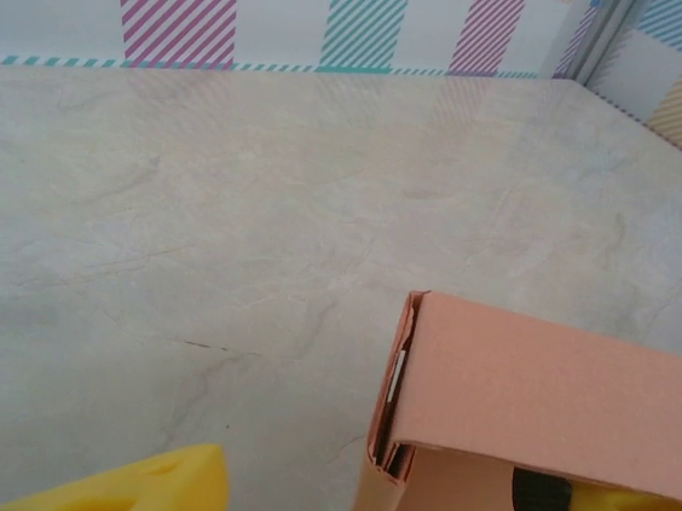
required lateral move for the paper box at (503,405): Right.
